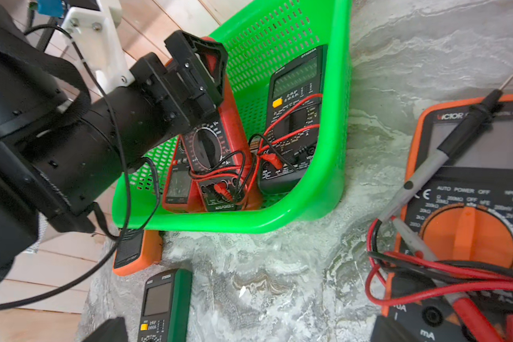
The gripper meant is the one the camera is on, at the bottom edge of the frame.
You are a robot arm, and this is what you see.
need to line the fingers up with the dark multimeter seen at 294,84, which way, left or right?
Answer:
right
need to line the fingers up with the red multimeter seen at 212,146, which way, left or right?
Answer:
left
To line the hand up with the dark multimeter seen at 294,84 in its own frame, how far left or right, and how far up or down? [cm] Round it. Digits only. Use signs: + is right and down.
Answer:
(5, -5)
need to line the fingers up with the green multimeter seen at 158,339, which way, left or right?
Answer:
left
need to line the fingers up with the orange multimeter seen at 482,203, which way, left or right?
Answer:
right
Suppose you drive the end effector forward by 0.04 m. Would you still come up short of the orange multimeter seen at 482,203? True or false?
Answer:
True.
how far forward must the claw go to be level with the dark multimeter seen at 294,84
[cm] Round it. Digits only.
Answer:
27
